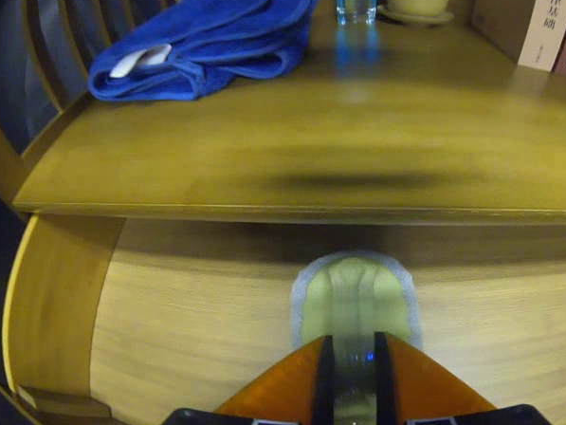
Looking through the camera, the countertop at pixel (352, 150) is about 14.6 cm away.
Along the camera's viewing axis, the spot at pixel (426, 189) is 12.3 cm out.
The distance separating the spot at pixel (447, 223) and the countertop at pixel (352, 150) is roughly 6.1 cm.
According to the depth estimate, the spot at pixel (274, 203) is 13.4 cm from the camera.
